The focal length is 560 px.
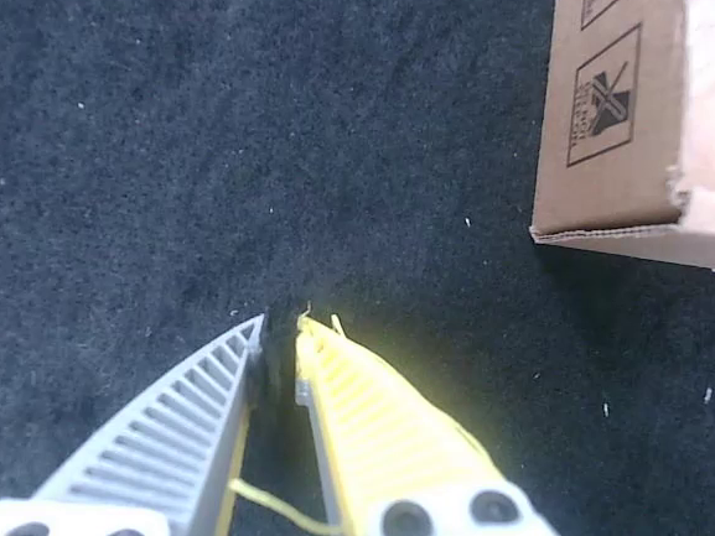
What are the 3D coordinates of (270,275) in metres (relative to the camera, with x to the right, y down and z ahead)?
(-0.021, 0.002, 0.136)

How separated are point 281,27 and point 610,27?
0.074 meters

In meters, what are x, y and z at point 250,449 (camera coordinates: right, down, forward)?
(-0.025, 0.043, 0.134)

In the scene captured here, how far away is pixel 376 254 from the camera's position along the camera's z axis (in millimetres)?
140

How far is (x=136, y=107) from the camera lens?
0.132 meters

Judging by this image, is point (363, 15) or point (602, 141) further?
point (363, 15)

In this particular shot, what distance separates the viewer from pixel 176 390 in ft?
0.334

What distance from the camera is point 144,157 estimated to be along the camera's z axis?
132mm

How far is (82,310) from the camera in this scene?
0.129 m

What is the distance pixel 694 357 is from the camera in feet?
0.494

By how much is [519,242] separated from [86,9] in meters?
0.120

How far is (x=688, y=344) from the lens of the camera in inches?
5.92

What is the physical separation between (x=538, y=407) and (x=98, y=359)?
0.107m

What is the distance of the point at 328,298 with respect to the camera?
13.8 cm

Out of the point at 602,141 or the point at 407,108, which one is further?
the point at 407,108

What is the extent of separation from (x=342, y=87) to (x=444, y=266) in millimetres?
52

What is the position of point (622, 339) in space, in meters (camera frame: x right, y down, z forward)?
(0.067, 0.018, 0.148)

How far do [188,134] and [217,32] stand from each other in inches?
1.03

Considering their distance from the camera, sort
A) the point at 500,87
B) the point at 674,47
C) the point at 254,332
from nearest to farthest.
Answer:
the point at 674,47 → the point at 254,332 → the point at 500,87

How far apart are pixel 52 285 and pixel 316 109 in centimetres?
7.5

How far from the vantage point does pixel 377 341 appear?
0.139 meters

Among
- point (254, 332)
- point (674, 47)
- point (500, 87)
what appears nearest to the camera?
point (674, 47)

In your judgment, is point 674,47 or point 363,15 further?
point 363,15
